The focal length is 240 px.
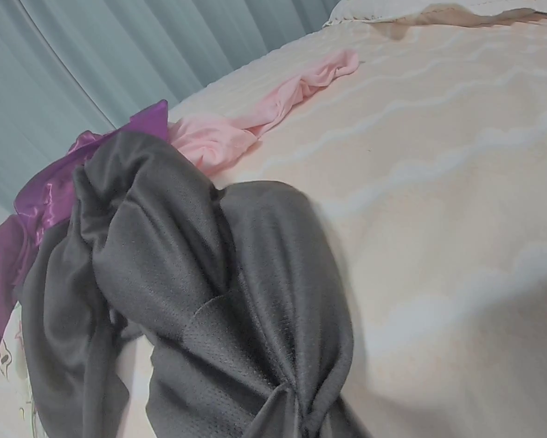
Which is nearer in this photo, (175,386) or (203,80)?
(175,386)

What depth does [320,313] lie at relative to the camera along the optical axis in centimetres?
8.0

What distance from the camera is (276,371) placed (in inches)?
2.98

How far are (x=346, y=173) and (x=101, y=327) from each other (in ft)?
0.640

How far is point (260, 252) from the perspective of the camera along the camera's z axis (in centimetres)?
10.5

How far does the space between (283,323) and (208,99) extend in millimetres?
666

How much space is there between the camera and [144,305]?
11.3cm

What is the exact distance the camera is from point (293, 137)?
0.216 meters

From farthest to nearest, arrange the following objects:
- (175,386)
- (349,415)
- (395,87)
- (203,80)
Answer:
(203,80), (395,87), (175,386), (349,415)

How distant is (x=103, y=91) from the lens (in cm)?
121.2

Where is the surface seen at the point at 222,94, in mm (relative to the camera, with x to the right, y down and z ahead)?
(-125, -299, 559)

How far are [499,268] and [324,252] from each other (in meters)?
0.076

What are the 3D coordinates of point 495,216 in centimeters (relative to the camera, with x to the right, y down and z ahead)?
(10.1, -0.5, 8.4)

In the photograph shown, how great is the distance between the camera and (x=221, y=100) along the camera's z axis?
0.511 metres

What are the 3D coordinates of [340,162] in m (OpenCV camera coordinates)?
(0.045, -0.039, 0.159)

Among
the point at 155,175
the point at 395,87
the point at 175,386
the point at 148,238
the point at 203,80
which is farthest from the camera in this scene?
the point at 203,80

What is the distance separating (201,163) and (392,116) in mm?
180

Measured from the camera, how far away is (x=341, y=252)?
11.1 cm

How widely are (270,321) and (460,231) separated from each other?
91mm

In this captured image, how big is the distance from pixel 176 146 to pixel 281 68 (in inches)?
13.50

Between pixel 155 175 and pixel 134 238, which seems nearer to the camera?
pixel 134 238

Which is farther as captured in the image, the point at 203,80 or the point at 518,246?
the point at 203,80

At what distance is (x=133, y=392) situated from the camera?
0.111 m
